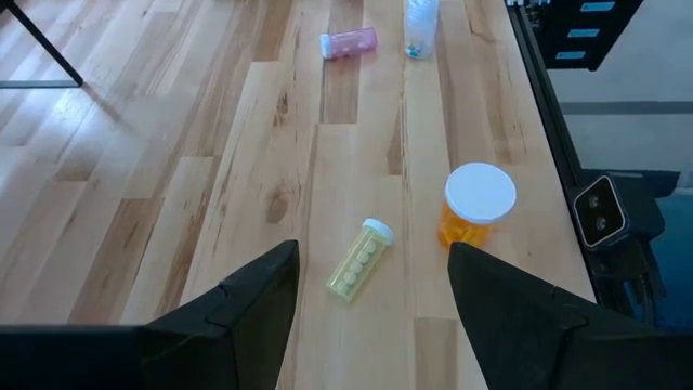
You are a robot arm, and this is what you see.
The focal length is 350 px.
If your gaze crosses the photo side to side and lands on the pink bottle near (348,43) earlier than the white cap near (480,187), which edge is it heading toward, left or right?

right

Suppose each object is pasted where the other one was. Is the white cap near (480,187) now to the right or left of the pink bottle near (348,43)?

left

